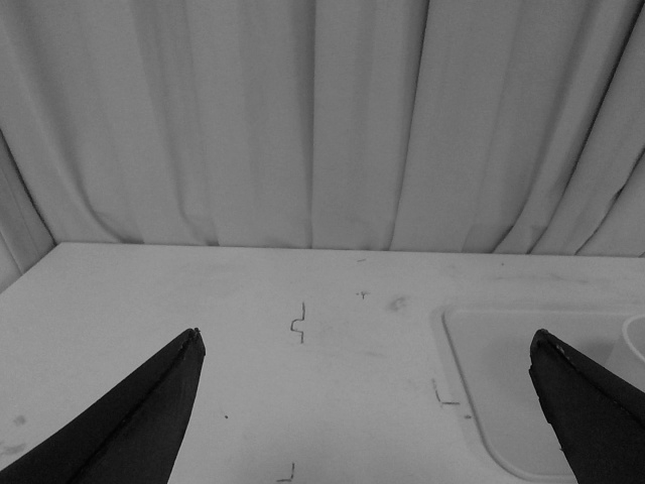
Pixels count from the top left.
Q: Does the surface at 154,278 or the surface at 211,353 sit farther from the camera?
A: The surface at 154,278
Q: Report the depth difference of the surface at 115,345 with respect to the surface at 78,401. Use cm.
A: 6.4 centimetres
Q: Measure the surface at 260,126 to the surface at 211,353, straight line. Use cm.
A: 27.5 centimetres
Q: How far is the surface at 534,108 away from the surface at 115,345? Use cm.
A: 56.5 centimetres
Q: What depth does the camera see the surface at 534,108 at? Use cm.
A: 48.9 centimetres
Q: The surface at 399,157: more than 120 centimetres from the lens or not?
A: No
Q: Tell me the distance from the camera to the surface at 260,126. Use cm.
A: 49.7 centimetres
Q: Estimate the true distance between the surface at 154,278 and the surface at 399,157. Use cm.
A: 36.7 centimetres
